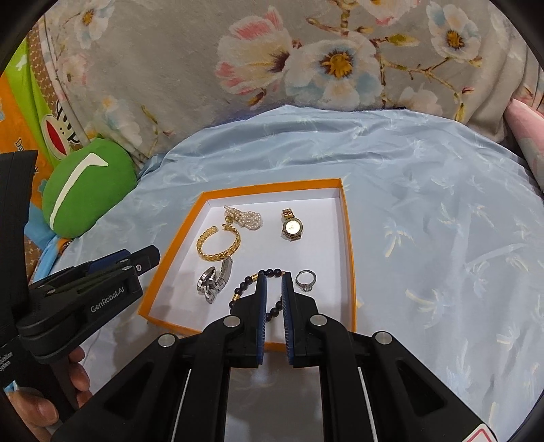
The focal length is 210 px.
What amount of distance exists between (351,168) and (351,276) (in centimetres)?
21.5

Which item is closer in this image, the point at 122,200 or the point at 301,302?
the point at 301,302

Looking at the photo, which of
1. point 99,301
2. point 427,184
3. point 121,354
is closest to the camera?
point 99,301

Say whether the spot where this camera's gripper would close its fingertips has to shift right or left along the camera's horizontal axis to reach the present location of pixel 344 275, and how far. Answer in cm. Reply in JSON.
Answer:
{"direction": "right", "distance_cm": 6.8}

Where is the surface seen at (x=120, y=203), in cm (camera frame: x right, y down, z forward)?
(-38.6, -6.2, 42.9)

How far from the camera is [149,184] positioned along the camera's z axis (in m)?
0.438

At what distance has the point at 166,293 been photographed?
21.9 cm

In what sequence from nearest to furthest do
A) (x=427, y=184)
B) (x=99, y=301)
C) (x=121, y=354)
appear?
1. (x=99, y=301)
2. (x=121, y=354)
3. (x=427, y=184)

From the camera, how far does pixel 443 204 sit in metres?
0.217

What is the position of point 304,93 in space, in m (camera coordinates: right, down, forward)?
(0.069, -0.300, 0.395)

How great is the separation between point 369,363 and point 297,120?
15.58 inches

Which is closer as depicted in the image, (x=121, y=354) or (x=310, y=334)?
(x=310, y=334)

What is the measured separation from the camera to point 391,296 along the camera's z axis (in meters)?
0.165

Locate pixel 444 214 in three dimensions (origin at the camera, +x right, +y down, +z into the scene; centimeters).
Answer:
(21.8, -1.8, 20.2)

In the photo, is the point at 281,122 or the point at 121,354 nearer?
the point at 121,354

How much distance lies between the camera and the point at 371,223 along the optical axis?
0.234m

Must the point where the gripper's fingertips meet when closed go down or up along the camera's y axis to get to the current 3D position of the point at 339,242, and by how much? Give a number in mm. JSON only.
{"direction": "up", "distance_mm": 21}

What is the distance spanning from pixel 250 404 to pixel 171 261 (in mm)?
184

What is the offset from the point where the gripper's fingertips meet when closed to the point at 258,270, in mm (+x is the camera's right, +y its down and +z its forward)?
(-17, 9, 95)

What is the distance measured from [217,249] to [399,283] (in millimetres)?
213

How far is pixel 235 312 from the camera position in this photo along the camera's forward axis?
88mm

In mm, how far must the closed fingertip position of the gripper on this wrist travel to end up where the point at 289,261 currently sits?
95

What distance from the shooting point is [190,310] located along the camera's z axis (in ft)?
0.660

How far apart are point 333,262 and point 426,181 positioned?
20.6 centimetres

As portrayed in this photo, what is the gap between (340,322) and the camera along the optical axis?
0.163 meters

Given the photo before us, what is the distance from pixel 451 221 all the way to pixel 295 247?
204 mm

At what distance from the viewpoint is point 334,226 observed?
0.797 feet
